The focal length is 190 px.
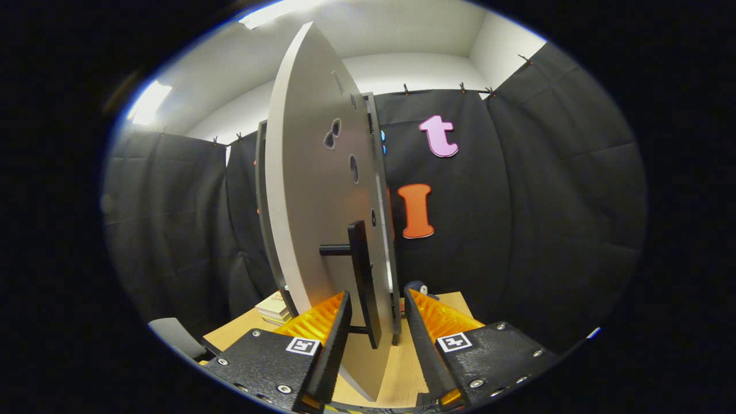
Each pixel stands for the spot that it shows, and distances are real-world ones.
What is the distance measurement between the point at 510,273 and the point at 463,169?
62.2 centimetres

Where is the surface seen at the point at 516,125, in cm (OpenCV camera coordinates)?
(69.3, -49.5, 60.5)

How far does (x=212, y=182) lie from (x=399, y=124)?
47.01 inches

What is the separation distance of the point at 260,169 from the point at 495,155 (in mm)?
901

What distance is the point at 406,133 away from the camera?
2.439 feet

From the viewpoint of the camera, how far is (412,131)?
2.419ft

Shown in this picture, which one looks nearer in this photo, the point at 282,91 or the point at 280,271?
the point at 282,91

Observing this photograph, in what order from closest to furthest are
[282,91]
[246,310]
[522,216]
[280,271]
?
[282,91] → [280,271] → [522,216] → [246,310]

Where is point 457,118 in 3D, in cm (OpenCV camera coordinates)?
(38.6, -50.2, 69.4)

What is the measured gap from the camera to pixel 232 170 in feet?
3.292

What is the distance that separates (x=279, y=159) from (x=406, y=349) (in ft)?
2.065

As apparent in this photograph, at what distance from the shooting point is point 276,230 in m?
0.107

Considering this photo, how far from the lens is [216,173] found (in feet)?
3.029

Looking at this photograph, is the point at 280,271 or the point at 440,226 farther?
the point at 440,226

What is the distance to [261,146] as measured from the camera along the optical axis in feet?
1.410

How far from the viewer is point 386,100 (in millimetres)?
750

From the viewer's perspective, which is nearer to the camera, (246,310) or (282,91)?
(282,91)

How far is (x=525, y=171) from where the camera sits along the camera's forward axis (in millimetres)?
625

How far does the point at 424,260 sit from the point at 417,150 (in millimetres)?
542

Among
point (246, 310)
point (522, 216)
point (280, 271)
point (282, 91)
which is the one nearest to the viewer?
point (282, 91)

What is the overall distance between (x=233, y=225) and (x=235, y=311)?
649mm

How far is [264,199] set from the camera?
0.452 meters

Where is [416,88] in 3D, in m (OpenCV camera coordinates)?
(0.233, -0.783, 0.780)
